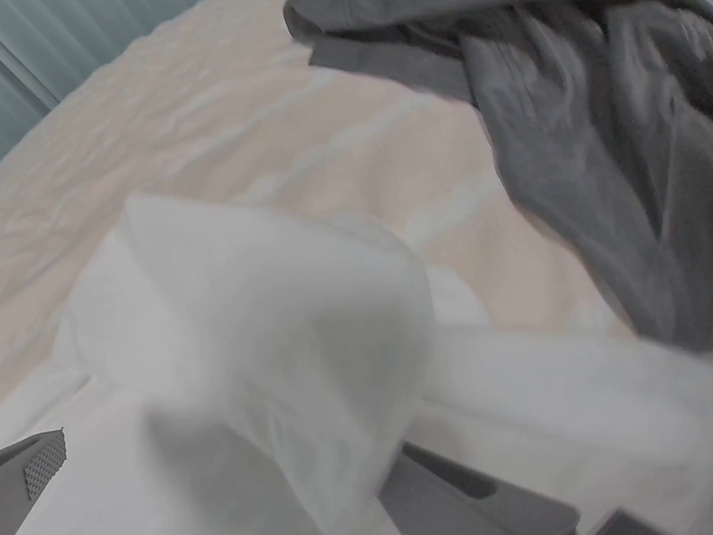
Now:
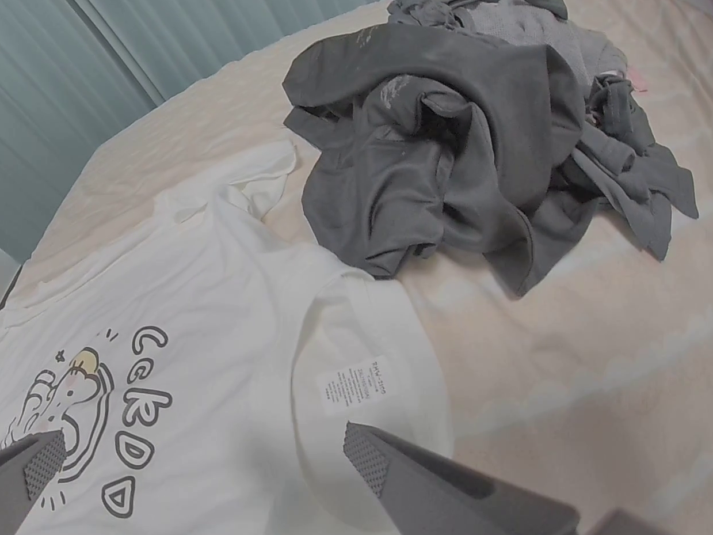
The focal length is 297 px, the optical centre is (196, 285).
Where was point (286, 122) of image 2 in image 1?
[317, 62]
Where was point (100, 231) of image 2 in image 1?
[9, 312]
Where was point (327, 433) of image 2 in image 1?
out of view
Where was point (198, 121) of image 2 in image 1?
[124, 101]
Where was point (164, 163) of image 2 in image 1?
[90, 168]
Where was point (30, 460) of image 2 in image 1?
on the gripper
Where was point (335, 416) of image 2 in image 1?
out of view
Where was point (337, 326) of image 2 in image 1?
out of view
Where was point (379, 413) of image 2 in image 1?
out of view
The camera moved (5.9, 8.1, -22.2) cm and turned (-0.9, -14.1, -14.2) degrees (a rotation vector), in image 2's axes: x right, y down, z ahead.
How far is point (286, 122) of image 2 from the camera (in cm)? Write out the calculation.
In image 1: (317, 62)
Lens distortion: too large to triangulate
Estimated depth ≈ 38.3 cm
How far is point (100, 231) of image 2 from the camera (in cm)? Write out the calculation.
In image 1: (9, 312)
Lens distortion: too large to triangulate
Estimated depth ≈ 51.8 cm
